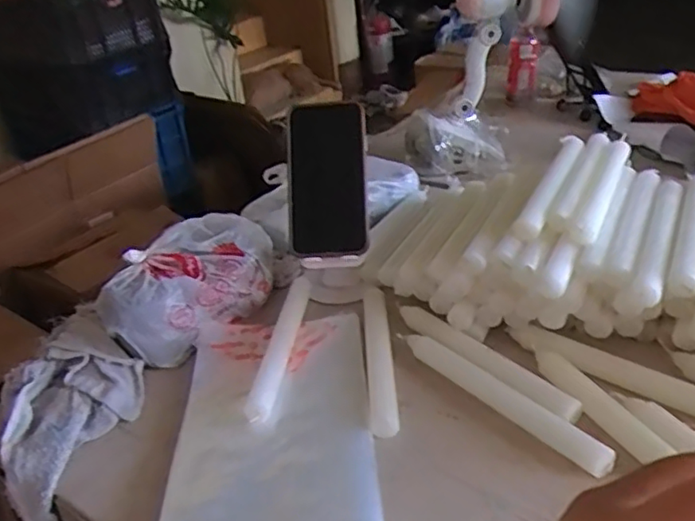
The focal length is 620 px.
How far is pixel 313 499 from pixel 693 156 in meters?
0.74

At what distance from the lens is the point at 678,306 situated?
1.722ft

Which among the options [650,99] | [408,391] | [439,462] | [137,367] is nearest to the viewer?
[439,462]

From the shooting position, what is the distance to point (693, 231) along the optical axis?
1.761 feet

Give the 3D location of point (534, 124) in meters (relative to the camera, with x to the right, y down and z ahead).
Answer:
(0.327, -0.238, 1.080)

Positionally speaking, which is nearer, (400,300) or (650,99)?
(400,300)

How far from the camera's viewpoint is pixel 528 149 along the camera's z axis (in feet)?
3.40

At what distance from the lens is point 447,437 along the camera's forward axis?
0.49 m

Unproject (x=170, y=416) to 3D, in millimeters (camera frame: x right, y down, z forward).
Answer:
(-155, 137, 544)

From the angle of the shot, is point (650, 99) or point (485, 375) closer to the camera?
point (485, 375)

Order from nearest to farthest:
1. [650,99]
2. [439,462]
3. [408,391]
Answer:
[439,462]
[408,391]
[650,99]

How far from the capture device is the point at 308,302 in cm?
64.1

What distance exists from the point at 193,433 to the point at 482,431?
236 mm

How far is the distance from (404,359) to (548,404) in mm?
132

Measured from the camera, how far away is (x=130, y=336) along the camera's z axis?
58.3 centimetres

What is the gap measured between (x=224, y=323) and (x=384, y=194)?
0.935ft

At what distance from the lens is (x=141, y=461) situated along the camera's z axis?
0.51 meters

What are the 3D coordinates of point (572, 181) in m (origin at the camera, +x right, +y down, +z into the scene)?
(0.219, -0.077, 0.601)

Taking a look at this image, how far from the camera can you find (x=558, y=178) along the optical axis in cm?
60.5

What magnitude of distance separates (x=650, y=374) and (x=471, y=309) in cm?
15.8

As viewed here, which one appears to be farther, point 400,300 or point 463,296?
point 400,300

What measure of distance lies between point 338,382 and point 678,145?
641mm

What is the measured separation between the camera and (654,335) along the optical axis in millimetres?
552
